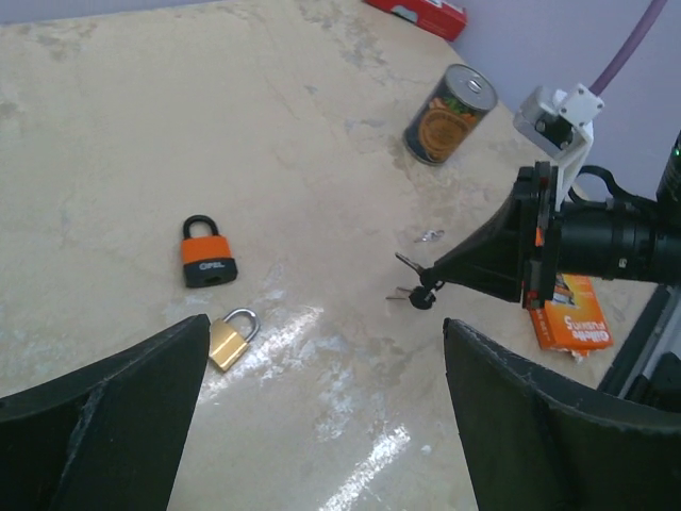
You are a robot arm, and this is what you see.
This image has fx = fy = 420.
**Question:** Is it true that the small brass padlock near (228, 345) is anywhere but the left half of the image?
(A) no
(B) yes
**Answer:** (A) no

**Question:** Which side edge of the frame is the small brass padlock near (228, 345) closest to: left or right?
(A) left
(B) right
**Answer:** (A) left

